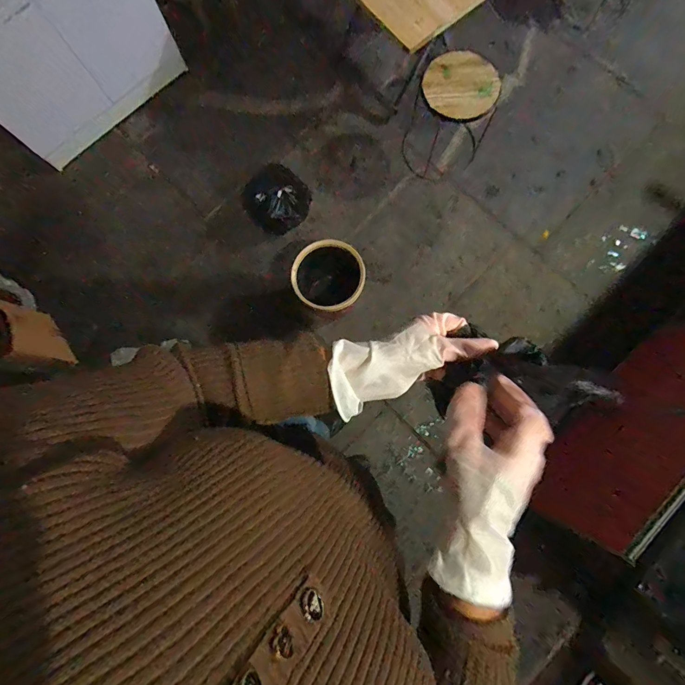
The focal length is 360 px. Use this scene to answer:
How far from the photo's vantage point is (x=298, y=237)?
1579 mm

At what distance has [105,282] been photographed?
1.486 m

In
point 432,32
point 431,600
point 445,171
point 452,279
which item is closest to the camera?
point 431,600

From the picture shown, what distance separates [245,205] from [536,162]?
141.9 centimetres

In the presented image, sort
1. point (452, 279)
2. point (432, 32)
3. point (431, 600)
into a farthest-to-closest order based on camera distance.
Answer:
point (452, 279) → point (432, 32) → point (431, 600)

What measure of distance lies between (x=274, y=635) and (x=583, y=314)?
5.383 feet

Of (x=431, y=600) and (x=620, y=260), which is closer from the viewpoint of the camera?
(x=431, y=600)

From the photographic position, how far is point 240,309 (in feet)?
5.417

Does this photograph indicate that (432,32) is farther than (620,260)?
No

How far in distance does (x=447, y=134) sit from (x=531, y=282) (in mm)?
716

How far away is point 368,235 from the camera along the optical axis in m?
1.620

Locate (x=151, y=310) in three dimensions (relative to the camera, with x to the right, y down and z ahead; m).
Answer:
(-0.795, -0.132, 1.501)

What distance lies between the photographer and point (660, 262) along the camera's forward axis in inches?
62.85

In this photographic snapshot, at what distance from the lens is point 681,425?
119.2 centimetres

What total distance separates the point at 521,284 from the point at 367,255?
25.90 inches

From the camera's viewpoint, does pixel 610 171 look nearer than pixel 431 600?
No

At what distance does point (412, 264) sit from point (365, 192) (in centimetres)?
39.1

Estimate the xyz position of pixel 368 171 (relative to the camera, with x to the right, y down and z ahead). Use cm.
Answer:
(11.7, -76.6, 161.1)

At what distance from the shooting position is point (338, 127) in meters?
1.620

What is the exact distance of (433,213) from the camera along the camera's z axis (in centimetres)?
160.8

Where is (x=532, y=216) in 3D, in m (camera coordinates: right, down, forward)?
(0.804, -0.534, 1.529)

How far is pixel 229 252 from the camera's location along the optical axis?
153.9 cm

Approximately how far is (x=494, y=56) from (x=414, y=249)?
40.23 inches
